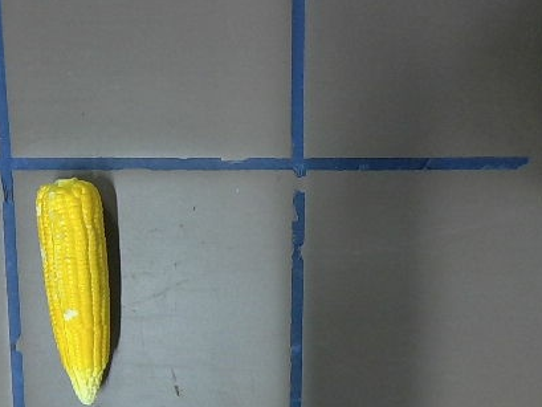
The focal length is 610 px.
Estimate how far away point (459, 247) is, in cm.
50.1
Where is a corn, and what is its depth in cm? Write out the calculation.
Position in the image: (70, 219)
Opposite edges: (65, 179), (89, 403)
Apparent span = sqrt((89 - 65)**2 + (403 - 179)**2) = 225 px
True span ~ 18.7 cm
Depth = focal length * true span / apparent span = 610 * 18.7 / 225 = 50.7 cm
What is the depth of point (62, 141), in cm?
49.3
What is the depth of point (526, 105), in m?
0.481
